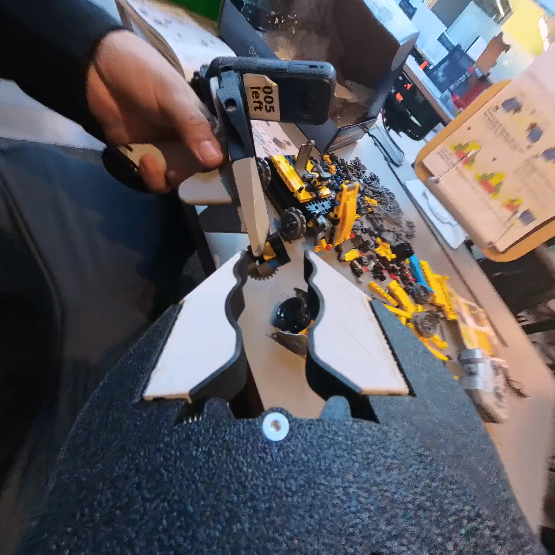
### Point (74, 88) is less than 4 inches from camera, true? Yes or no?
No.

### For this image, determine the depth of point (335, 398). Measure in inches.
I'd estimate 2.4 inches.

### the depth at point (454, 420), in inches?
2.2 inches or so.

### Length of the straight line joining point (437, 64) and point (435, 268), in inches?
My estimate is 113.8 inches.

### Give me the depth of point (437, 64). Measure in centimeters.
I'd say 221.7 centimeters.

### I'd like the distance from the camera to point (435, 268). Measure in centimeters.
Close to 50.6 centimeters.

